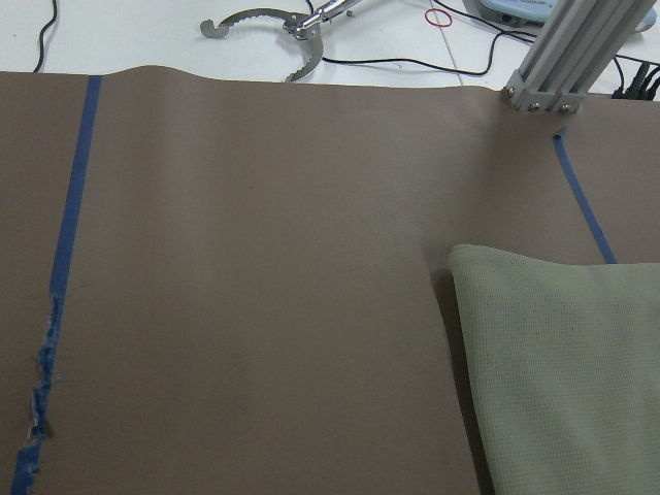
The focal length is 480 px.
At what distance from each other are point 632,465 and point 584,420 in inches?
1.46

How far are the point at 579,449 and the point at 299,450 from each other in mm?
172

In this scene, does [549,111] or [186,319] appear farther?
[549,111]

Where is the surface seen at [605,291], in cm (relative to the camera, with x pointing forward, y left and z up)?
(36.1, -20.8, -3.1)

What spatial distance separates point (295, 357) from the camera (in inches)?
11.69

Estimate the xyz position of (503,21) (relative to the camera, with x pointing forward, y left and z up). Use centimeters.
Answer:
(71.3, -25.8, 34.2)

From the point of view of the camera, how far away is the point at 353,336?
1.018 ft

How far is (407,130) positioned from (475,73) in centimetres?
29.5

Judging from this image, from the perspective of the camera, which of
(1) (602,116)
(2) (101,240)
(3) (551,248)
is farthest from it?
(1) (602,116)

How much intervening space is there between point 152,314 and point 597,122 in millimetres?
436

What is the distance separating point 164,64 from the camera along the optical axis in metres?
0.561

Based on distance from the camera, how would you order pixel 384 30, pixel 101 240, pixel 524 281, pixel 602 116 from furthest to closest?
pixel 384 30 → pixel 602 116 → pixel 524 281 → pixel 101 240

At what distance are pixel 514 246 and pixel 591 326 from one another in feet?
0.255

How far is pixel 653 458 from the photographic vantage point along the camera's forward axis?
0.299 meters

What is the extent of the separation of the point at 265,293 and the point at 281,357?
0.044m

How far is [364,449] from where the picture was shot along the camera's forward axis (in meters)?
0.276

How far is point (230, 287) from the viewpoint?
0.314 m

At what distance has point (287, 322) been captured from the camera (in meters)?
0.308

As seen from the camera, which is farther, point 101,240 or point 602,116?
point 602,116

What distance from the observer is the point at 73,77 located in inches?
15.19

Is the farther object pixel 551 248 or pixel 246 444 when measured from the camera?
pixel 551 248

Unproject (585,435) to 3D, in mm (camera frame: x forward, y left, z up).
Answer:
(299, -159, -116)

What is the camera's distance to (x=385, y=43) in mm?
649
